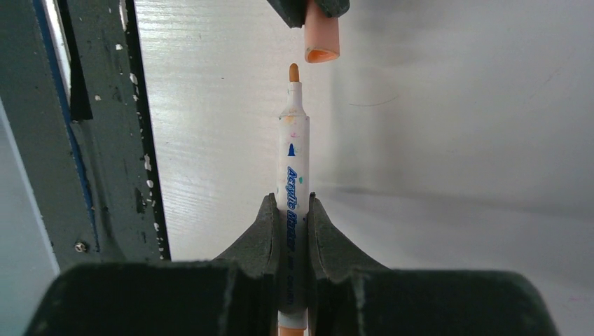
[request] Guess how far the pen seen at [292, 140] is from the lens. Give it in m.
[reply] approx. 0.114 m
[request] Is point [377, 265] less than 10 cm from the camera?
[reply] yes
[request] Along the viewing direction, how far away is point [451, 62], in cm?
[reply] approx. 12.0 cm
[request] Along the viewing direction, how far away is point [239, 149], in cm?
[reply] approx. 16.7 cm
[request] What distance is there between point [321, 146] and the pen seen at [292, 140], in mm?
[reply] approx. 40 mm
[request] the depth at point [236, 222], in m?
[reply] approx. 0.187 m
